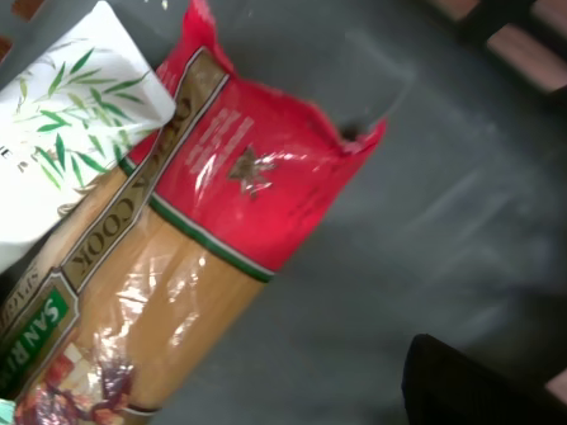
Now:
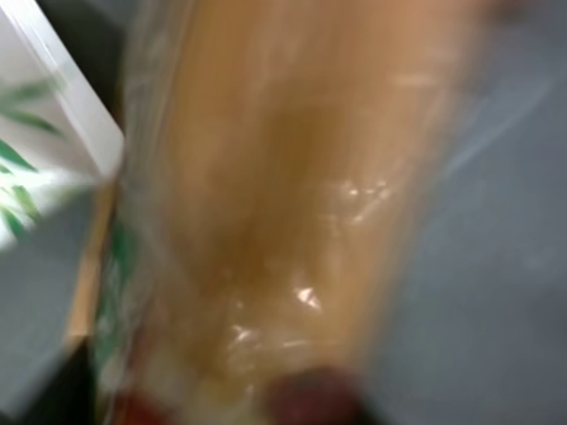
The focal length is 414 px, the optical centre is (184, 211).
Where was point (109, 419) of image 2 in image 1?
on the gripper
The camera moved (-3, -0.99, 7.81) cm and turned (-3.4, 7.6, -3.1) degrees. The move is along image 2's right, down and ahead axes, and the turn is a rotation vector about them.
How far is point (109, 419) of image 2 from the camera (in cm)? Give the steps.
Same point in image 1: it moves with the camera, so can't triangulate
Estimated depth ≈ 6.1 cm
